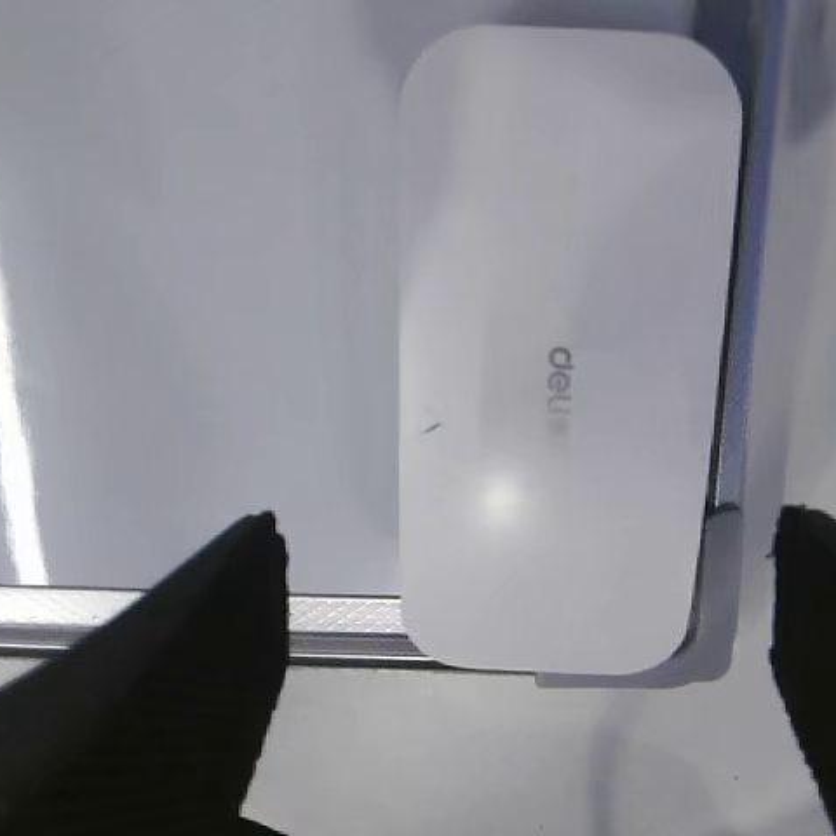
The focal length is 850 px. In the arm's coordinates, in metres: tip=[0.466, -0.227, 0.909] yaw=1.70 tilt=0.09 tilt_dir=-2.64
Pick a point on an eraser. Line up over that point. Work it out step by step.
Eraser: pixel (566, 349)
Going straight down, the gripper lands at: (529, 439)
Gap right in the picture ~ 0.006 m
Gap up in the picture ~ 0.018 m
Picture right, in the arm's axes = (cos(yaw), sin(yaw)) = (cos(1.70), sin(1.70)) = (-0.129, 0.992)
Picture up, in the arm's axes = (-sin(yaw), cos(yaw)) = (-0.992, -0.129)
Move = gap right * picture right + gap up * picture up = 0.006 * (-0.129, 0.992) + 0.018 * (-0.992, -0.129) = (-0.019, 0.004) m
New position = tip + move = (0.466, -0.227) + (-0.019, 0.004) = (0.447, -0.223) m
Length of the move = sqrt((-0.019)**2 + 0.004**2) = 0.019 m
Lined up already (within 0.02 m)? 0.019 < 0.02, so yes
